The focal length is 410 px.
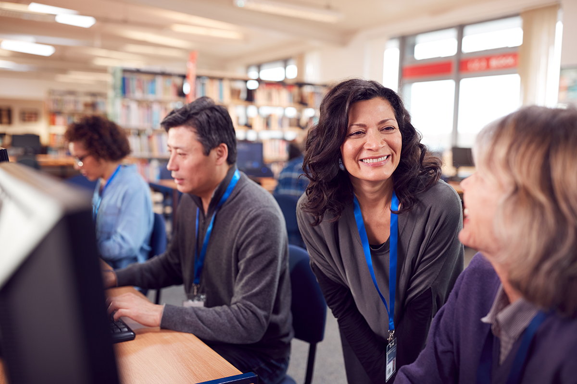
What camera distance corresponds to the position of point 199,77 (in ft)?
20.7

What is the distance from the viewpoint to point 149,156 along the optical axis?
19.3ft

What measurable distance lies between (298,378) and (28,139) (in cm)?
1069

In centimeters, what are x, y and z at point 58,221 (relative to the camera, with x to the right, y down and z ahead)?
(-18, 2, 33)

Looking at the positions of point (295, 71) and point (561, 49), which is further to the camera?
point (295, 71)

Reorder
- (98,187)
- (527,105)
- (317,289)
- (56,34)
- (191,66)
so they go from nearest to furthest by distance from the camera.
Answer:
(527,105)
(317,289)
(98,187)
(191,66)
(56,34)

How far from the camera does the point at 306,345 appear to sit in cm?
271

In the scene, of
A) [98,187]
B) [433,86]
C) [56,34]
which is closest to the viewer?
[98,187]

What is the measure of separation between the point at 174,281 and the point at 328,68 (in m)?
8.17

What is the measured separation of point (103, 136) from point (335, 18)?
5.21 metres

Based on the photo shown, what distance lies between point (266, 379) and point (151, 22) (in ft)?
28.0

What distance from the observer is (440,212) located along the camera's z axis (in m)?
1.26

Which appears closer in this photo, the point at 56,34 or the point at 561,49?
the point at 561,49

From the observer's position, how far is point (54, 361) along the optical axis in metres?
0.36

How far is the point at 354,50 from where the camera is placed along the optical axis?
8.52m

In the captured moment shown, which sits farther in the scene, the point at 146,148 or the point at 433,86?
the point at 433,86

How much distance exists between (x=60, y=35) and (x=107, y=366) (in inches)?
438

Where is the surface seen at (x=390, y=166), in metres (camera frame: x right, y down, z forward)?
(0.32, -0.08, 1.32)

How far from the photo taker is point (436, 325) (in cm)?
97

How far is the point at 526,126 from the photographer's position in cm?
65

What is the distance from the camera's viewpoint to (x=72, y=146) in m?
2.47

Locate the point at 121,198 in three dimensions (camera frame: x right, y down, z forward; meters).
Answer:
(-0.88, 0.04, 2.19)

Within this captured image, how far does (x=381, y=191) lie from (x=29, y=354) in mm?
1182
